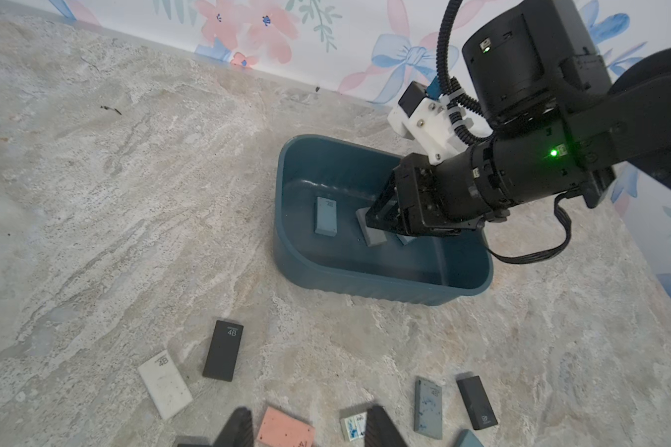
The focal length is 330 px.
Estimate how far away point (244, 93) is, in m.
0.473
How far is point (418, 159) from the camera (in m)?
0.307
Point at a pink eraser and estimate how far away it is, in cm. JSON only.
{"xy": [286, 435], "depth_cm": 26.9}
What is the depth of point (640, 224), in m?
0.657
